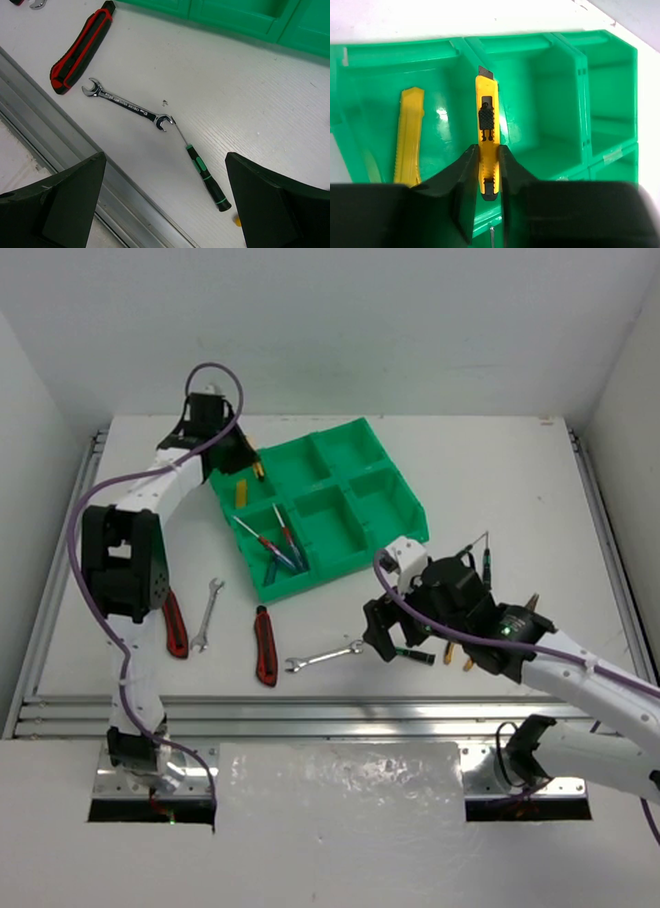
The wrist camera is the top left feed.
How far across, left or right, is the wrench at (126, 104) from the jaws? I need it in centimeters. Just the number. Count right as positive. -5.7
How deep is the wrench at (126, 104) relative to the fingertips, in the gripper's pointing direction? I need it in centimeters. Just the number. 14.1
